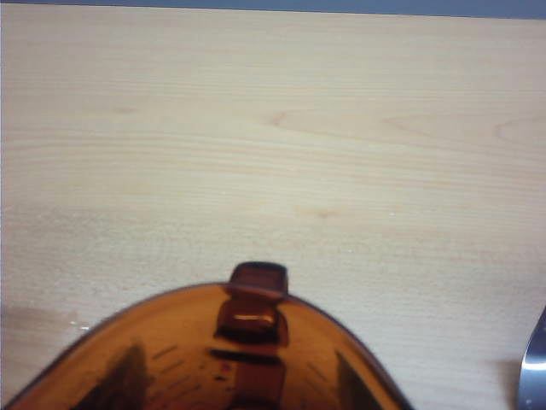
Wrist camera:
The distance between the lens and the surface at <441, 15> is 36.2 centimetres.
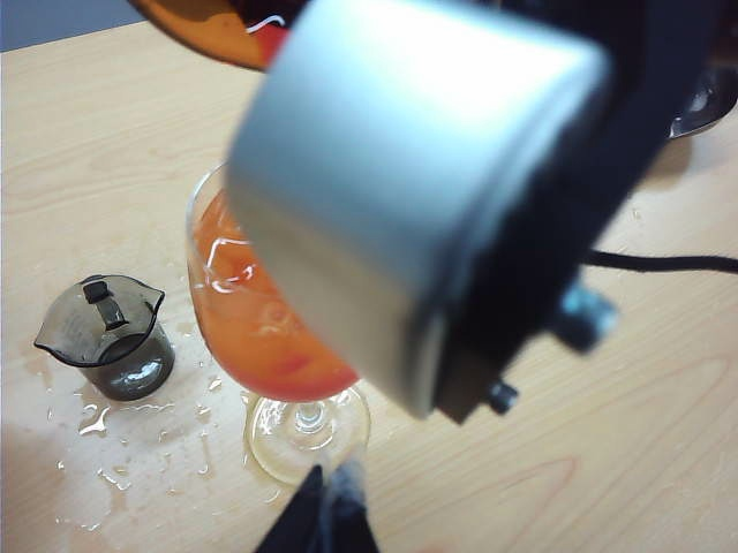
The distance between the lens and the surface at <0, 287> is 36.5 centimetres.
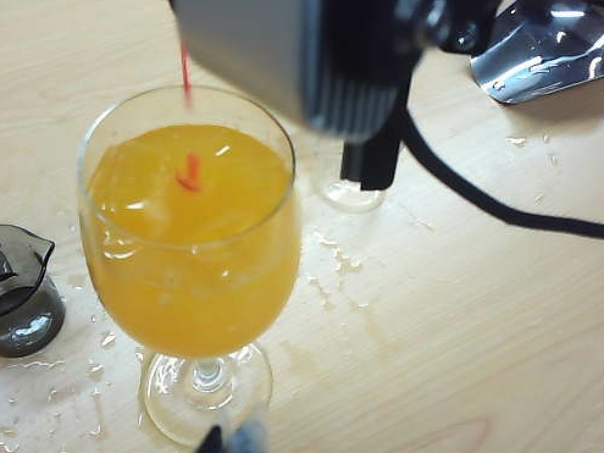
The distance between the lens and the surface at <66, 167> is 40.4 centimetres.
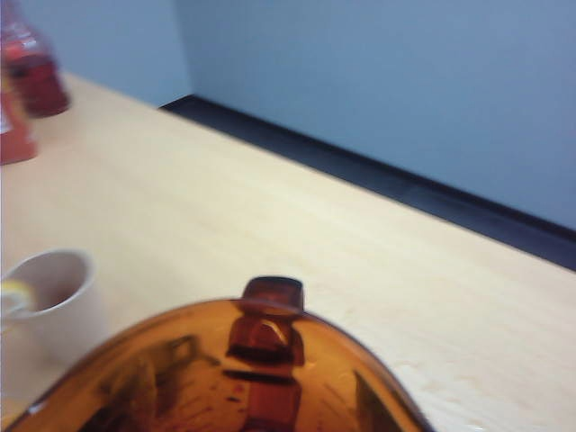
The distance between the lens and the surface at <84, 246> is 50.4 centimetres.
